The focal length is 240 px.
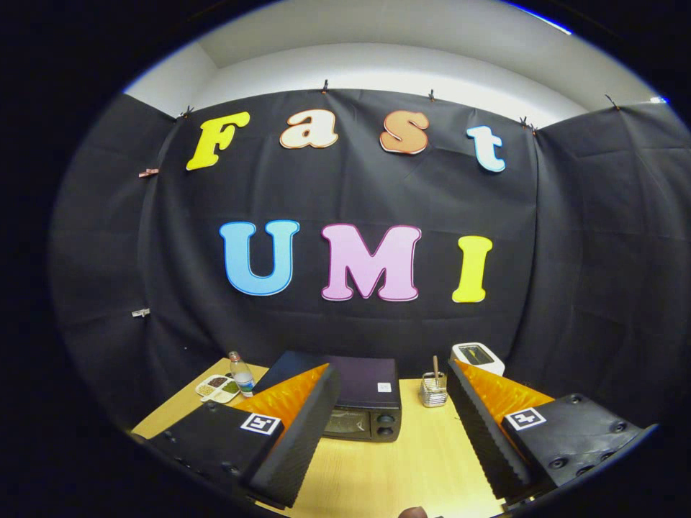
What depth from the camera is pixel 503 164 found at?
0.888 meters

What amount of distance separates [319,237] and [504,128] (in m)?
1.210

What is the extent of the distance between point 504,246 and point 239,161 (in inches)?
50.22

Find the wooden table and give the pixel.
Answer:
(388, 467)

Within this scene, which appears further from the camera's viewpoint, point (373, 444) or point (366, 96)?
point (366, 96)

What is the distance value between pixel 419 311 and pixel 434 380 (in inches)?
13.47

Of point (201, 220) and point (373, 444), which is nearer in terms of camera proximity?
point (373, 444)

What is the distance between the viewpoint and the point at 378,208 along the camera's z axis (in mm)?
893

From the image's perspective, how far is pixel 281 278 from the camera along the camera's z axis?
90.5 centimetres

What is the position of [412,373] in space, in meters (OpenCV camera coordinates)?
(0.264, 0.568, 0.873)

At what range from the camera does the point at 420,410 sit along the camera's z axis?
50.5cm

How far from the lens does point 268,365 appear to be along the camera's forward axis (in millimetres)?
906

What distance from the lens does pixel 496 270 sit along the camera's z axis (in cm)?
87.2

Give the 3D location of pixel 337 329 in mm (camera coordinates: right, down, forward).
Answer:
(-41, 316, 891)

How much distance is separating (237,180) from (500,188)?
1.201 meters

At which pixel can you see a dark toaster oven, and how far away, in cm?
(363,403), 39.9 cm

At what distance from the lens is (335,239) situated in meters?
0.886

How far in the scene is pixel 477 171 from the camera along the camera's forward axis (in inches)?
35.13

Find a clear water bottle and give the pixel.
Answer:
(242, 374)
